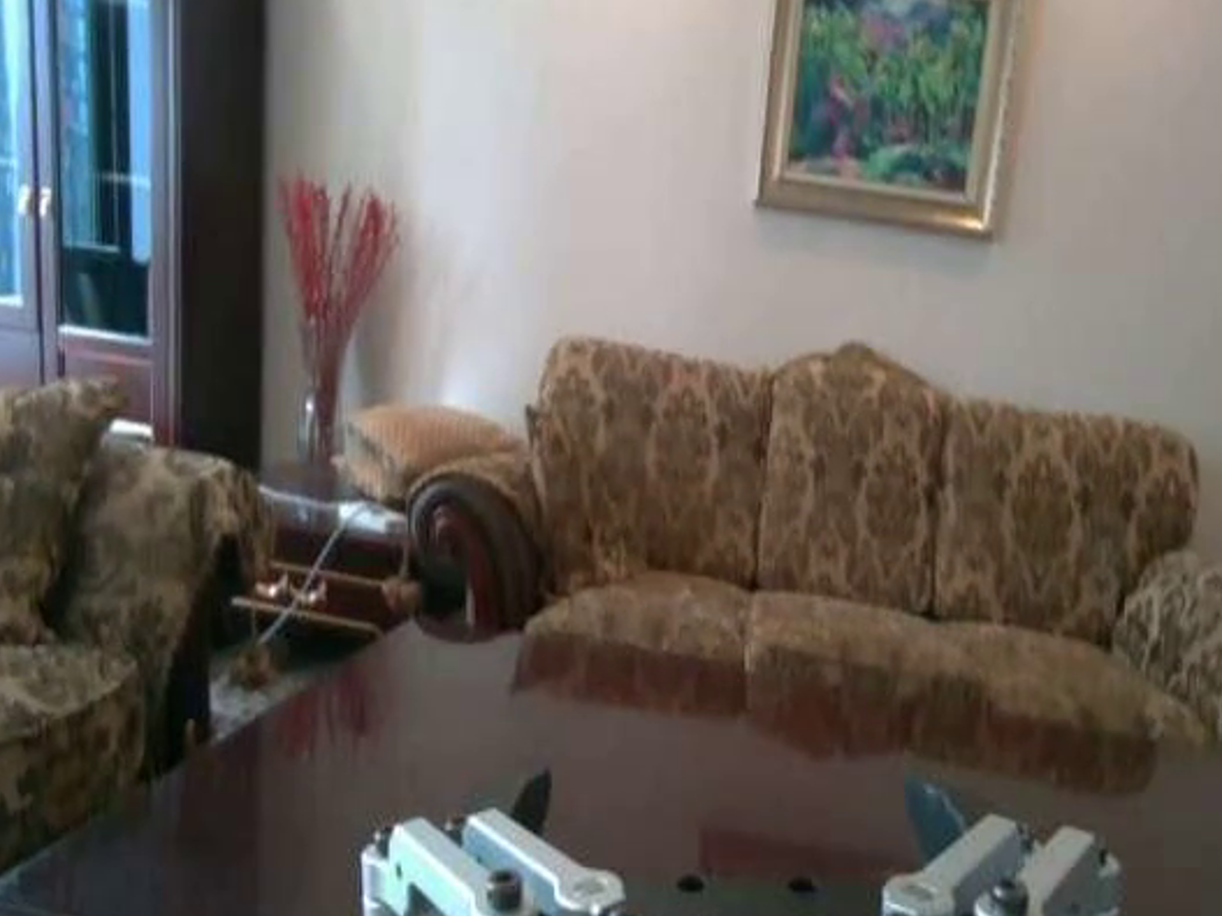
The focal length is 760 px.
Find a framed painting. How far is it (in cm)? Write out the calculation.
Location: (896, 68)
Edge pixels: (771, 82), (1009, 107)
Apparent size = sqrt((1009 - 771)^2 + (107 - 82)^2) = 239 px
True size: about 78.3 cm
Depth = focal length * true size / apparent size = 760 * 78.3 / 239 = 249.0 cm
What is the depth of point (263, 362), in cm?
283.1
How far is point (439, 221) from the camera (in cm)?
272.8
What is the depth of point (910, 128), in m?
2.524
